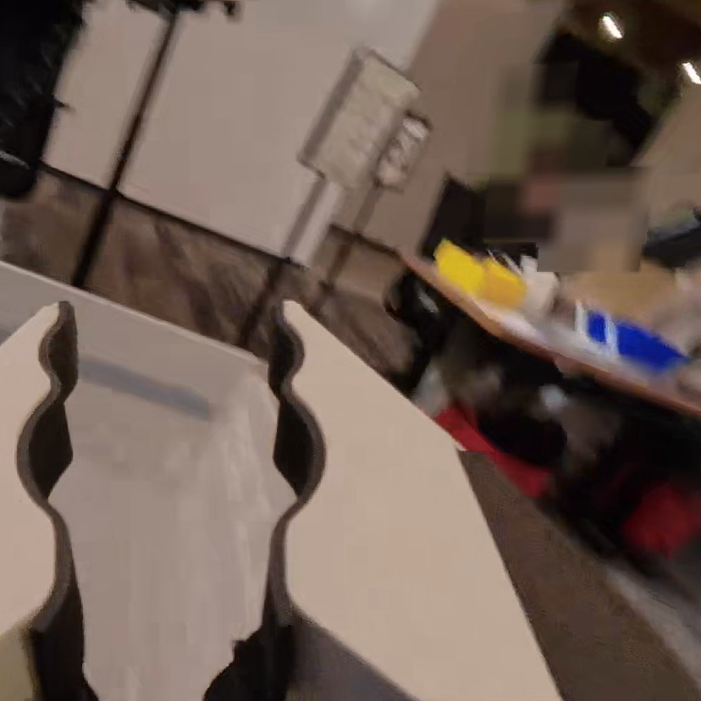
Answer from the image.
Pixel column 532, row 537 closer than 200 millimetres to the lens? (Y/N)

Y

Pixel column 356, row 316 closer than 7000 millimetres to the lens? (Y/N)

Y

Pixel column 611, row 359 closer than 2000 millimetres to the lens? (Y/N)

N

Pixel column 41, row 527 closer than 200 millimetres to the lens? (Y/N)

Y

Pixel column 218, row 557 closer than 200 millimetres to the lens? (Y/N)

N

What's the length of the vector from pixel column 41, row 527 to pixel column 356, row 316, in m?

4.754 metres

